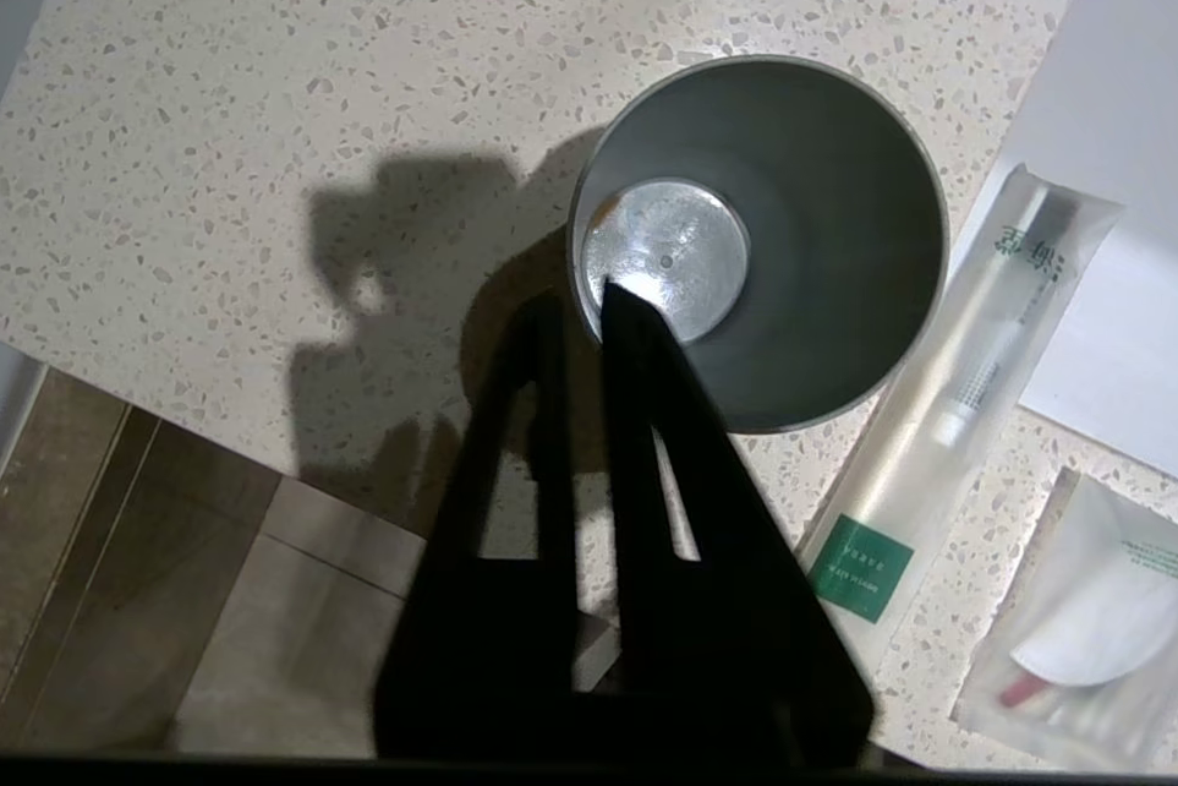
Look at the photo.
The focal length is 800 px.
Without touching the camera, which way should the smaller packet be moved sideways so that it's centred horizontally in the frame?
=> Left.
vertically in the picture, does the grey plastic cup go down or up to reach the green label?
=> Down.
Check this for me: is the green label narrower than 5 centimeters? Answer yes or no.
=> Yes.
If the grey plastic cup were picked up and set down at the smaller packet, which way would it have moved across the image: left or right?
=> Right.
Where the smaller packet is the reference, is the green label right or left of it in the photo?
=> Left.
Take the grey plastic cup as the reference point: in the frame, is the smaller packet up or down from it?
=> Down.
